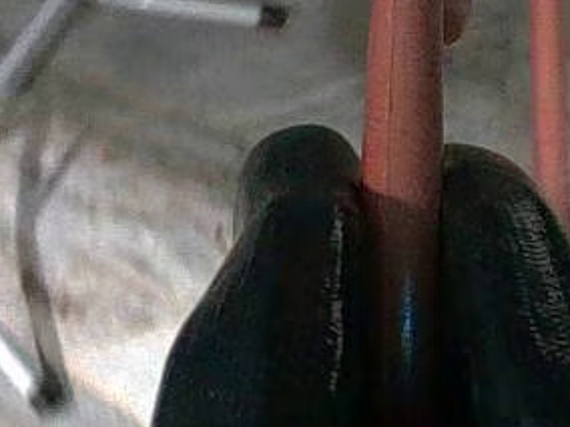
i need the depth for the spot at pixel (175, 375)
I need it in cm. Format: JSON Answer: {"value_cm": 6.4}
What depth would a depth sensor at the camera report for the spot at pixel (23, 413)? I need it in cm. Format: JSON Answer: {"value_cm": 86.7}
In terms of distance from the camera, does the spot at pixel (372, 87) exceed the spot at pixel (65, 15)? Format: JSON Answer: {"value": false}
Find the depth of the spot at pixel (193, 83). I need it in cm. Format: JSON Answer: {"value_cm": 96.2}
Depth-wise, the spot at pixel (245, 249) or the spot at pixel (247, 81): which comes first? Format: JSON Answer: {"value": "spot at pixel (245, 249)"}
What is the direct line distance between the spot at pixel (372, 87) and the spot at pixel (23, 413)? I need it in cm. Format: JSON Answer: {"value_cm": 85.9}
Estimate the distance that separates the spot at pixel (193, 83) and the spot at pixel (65, 15). I need it in cm. Format: JSON Answer: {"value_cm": 23.6}
